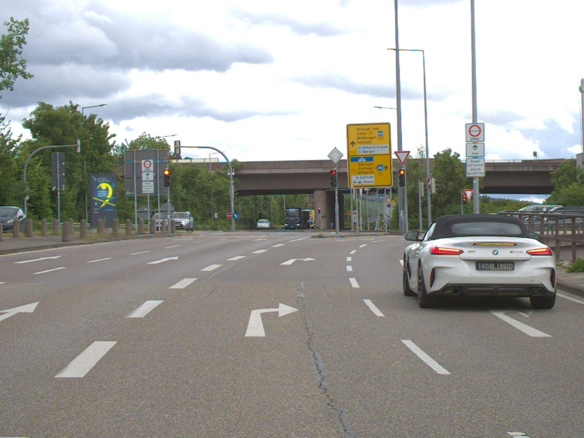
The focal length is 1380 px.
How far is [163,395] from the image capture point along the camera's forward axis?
34.8ft

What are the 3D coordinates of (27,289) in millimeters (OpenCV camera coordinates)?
(-4458, 1176, 23331)

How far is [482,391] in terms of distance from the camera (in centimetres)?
1101

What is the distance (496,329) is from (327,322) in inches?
82.7

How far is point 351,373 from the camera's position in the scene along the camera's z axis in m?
12.2

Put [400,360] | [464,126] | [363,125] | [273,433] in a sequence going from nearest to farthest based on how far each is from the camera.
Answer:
[273,433], [400,360], [464,126], [363,125]

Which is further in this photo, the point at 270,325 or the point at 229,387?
the point at 270,325

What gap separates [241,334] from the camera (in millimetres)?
15641

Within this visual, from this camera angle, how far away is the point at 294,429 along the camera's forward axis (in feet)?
30.1

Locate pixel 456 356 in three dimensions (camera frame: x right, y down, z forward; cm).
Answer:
(161, 134, 1356)

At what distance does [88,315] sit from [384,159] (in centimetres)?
5270

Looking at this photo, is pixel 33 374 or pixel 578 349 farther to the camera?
pixel 578 349

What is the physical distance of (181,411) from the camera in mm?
9860

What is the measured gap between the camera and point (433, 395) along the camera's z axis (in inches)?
427

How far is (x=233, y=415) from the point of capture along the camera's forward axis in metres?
9.72

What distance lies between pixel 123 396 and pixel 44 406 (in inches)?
27.0

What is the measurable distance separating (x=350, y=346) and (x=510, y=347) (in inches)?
65.1

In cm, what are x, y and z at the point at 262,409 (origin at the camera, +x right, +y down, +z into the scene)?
(-22, 138, 1002)

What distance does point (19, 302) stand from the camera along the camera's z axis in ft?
66.3

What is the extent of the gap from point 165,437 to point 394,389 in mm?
2905

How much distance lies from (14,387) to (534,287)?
8.61 meters

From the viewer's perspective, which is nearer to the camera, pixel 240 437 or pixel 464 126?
pixel 240 437

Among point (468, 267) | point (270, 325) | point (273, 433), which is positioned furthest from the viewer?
point (468, 267)
